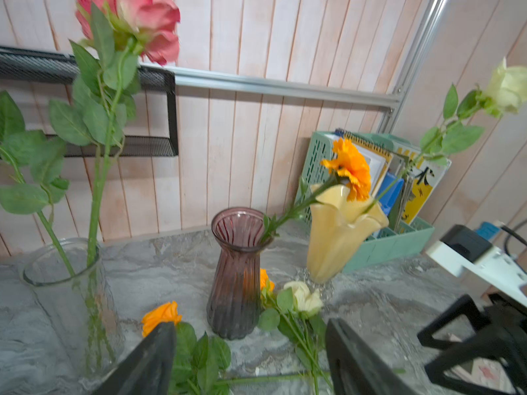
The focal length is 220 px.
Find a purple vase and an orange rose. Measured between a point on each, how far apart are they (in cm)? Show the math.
Purple vase: at (237, 224), depth ≈ 35.8 cm
Orange rose: at (164, 314), depth ≈ 37.2 cm
Gap across the image ≈ 18.8 cm
Depth gap = 37.2 − 35.8 = 1.4 cm
Distance = √(gap across the image² + depth gap²) = √(18.8² + 1.4²) = 18.9 cm
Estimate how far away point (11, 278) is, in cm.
44.7
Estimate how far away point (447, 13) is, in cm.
61.7
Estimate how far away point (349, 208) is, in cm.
44.9
